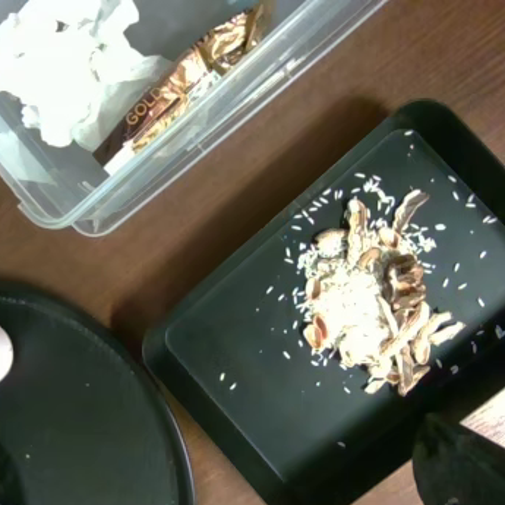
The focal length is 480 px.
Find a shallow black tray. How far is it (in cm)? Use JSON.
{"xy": [297, 410], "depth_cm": 36.9}
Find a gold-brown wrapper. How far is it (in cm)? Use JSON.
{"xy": [220, 50], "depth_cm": 33.8}
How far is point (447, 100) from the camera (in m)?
0.347
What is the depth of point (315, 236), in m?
0.361
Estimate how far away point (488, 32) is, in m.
0.341
